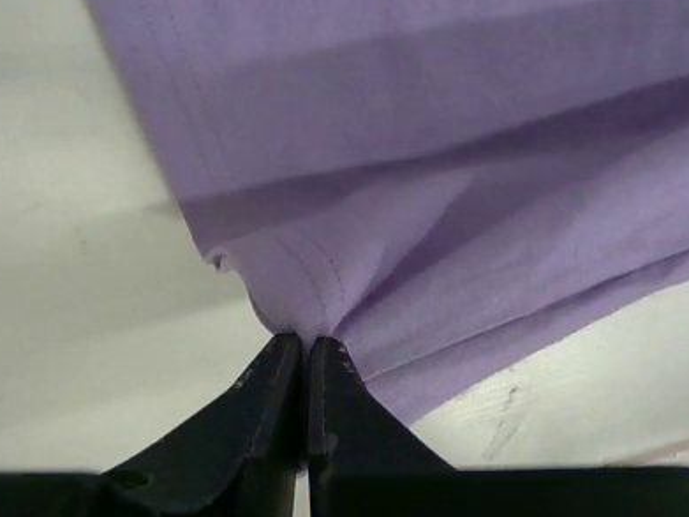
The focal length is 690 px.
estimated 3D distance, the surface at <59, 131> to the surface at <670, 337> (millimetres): 271
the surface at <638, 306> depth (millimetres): 301
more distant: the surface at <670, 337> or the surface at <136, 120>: surface at <670, 337>
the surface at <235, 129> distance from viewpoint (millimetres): 216
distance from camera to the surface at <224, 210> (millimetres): 229
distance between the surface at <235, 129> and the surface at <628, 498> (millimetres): 196
